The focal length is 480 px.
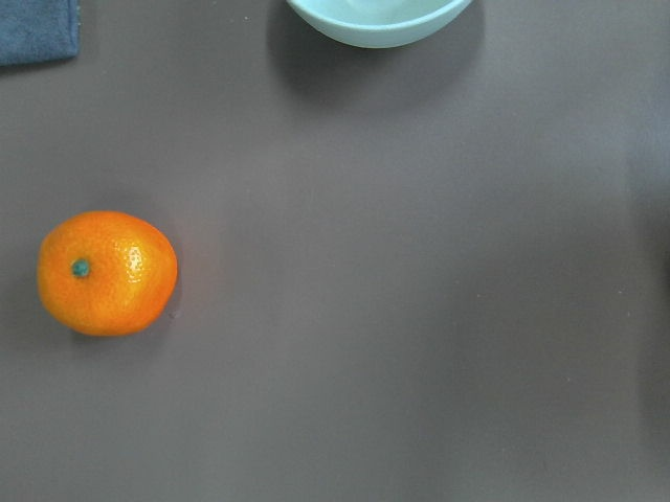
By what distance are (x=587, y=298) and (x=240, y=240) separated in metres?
0.208

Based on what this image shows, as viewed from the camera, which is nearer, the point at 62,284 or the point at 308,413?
the point at 62,284

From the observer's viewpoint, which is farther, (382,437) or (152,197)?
(152,197)

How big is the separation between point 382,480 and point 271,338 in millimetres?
104

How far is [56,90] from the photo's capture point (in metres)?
0.330

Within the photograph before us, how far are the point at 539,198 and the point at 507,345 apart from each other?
0.289ft

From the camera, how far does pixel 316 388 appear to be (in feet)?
0.946

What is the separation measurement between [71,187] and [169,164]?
0.069m

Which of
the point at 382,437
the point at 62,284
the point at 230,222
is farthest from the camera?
the point at 230,222

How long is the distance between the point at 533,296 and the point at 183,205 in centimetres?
22.1

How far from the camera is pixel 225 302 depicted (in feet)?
0.985

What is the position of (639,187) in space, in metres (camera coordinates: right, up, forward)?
(0.174, 0.036, 0.278)

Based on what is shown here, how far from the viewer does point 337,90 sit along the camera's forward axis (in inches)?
12.02

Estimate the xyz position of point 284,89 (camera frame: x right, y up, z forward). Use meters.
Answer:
(-0.033, 0.103, 0.310)

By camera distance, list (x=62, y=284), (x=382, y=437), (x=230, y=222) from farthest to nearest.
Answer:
(x=230, y=222) → (x=382, y=437) → (x=62, y=284)

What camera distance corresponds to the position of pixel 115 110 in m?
0.323

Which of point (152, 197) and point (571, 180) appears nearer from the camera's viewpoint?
point (571, 180)

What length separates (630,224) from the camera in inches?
10.88

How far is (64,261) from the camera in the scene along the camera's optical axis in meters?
0.255

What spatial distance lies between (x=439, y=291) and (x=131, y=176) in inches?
8.27

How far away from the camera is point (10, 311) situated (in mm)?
317

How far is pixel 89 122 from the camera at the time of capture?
0.324 m

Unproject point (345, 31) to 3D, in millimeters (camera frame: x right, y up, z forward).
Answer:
(5, 115, 254)
